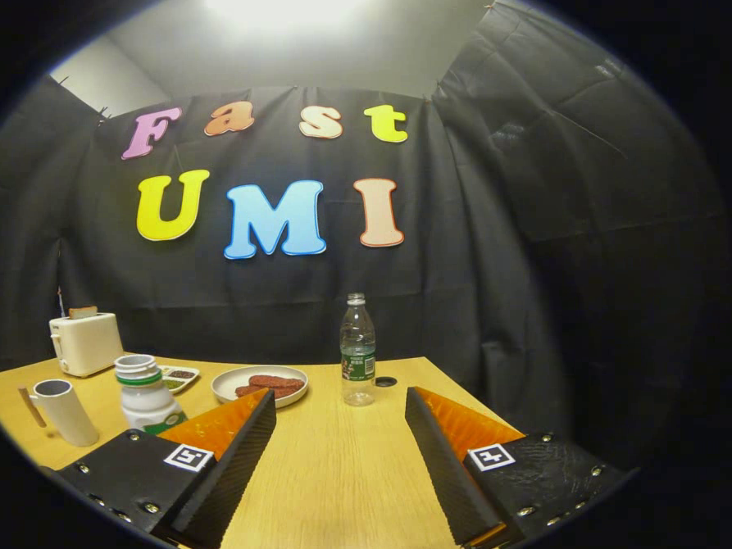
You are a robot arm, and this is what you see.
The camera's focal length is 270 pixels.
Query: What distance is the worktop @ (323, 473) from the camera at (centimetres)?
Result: 23.5 centimetres
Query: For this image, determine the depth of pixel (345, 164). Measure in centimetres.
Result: 88.1 centimetres
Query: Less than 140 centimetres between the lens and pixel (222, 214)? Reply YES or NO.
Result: YES
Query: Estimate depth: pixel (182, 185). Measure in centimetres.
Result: 74.3 centimetres
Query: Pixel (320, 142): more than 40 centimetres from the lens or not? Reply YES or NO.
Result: YES
